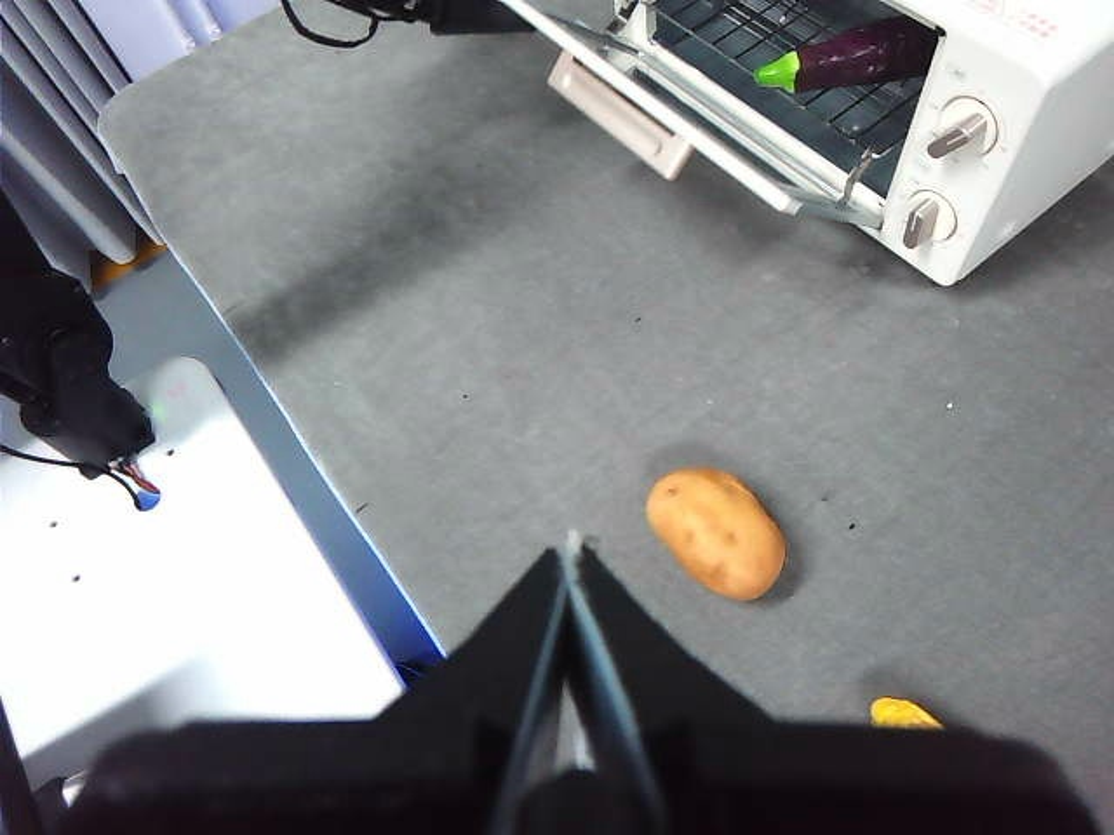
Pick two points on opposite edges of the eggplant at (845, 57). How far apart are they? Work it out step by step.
Actual size ≈ 3.2 cm
Endpoints: (842, 34), (850, 83)
Apparent size = √((850 − 842)² + (83 − 34)²) = 50 px
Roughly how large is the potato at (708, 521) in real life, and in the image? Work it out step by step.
Actual size ≈ 8.8 cm
Endpoints: (664, 477), (771, 584)
Apparent size = √((771 − 664)² + (584 − 477)²) = 151 px
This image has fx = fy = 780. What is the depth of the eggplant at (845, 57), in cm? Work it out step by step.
Distance from the camera = focal length × actual size / apparent size = 780 × 3.2 / 50 = 49.9 cm
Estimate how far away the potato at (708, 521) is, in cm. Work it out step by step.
Distance from the camera = focal length × actual size / apparent size = 780 × 8.8 / 151 = 45.5 cm
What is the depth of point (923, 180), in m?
0.501
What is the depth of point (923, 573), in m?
0.487
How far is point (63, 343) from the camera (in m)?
0.483
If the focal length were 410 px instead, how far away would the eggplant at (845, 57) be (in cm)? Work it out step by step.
Distance from the camera = focal length × actual size / apparent size = 410 × 3.2 / 50 = 26.2 cm
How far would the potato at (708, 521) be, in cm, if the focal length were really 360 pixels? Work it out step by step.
Distance from the camera = focal length × actual size / apparent size = 360 × 8.8 / 151 = 21.0 cm
